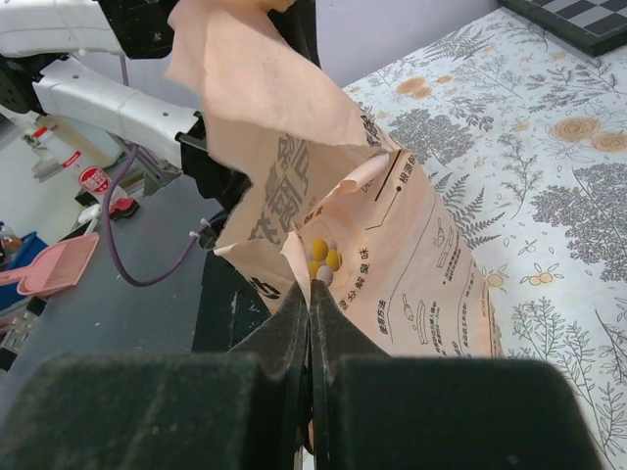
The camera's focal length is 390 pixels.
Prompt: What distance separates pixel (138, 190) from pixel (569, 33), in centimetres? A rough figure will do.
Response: Approximately 85 cm.

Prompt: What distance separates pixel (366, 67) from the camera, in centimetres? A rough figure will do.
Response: Estimated at 73 cm.

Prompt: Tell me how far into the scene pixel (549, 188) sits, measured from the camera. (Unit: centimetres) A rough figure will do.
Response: The camera is 35 cm from pixel (549, 188).

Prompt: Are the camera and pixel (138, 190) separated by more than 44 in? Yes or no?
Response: No

